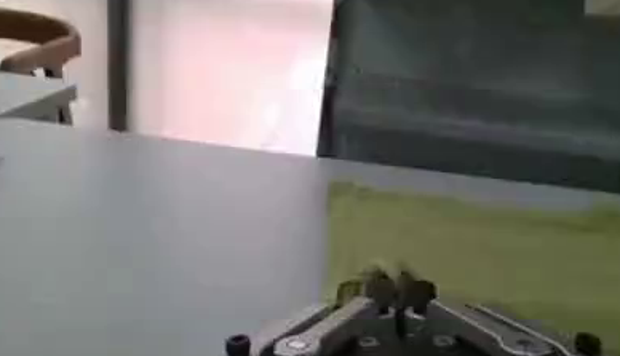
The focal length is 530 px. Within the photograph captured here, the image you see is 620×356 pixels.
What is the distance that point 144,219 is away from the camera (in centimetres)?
42.4

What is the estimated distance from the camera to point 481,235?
45.0 cm

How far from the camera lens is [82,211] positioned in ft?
1.395

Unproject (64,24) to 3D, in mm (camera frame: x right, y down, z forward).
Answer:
(-713, -451, 1604)

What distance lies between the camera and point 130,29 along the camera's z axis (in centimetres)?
171.9

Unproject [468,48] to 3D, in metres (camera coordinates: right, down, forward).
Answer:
(0.445, -0.362, 1.425)

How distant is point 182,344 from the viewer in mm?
294

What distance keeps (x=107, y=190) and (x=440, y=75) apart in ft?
3.849

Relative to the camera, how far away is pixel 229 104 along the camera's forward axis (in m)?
1.760

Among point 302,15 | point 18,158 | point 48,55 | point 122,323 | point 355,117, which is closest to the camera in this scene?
point 122,323

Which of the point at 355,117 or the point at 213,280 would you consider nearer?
the point at 213,280

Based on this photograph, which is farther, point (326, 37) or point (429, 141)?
point (326, 37)

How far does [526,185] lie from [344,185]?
0.743ft

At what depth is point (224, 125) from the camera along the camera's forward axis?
70.39 inches

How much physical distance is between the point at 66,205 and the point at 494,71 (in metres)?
1.276

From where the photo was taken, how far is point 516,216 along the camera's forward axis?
1.638 feet

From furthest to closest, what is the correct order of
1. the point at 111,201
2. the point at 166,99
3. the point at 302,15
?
the point at 166,99
the point at 302,15
the point at 111,201

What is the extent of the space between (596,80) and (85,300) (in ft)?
4.923

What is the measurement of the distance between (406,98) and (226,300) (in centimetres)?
100.7

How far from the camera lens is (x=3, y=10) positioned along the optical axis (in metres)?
1.666

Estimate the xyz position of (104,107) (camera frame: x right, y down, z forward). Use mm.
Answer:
(-680, -237, 1829)

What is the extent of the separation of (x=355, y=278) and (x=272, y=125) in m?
1.422

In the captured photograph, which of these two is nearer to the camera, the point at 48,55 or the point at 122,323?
the point at 122,323
